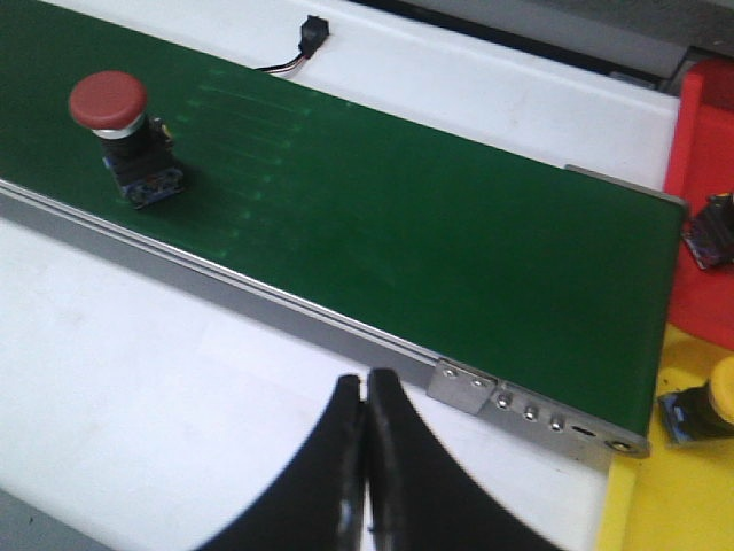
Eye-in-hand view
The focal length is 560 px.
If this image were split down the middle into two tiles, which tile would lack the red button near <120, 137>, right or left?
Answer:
Right
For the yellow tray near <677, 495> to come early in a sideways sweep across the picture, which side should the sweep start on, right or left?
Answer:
Right
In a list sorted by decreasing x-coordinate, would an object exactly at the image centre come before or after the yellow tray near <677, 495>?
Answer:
After
